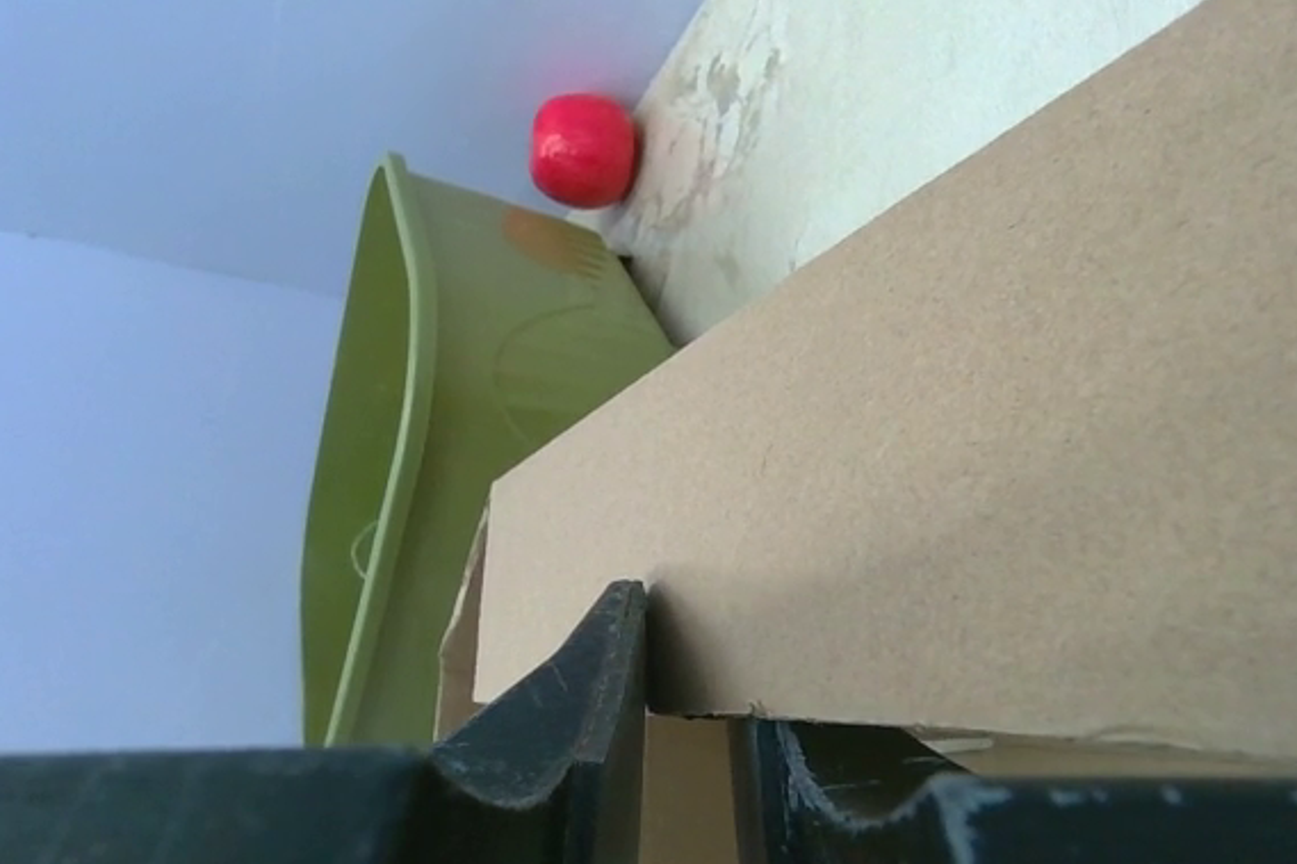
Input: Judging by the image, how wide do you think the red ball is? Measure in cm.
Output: 6.9 centimetres
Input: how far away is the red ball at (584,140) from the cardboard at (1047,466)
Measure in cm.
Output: 57.0 centimetres
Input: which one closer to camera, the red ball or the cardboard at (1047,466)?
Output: the cardboard
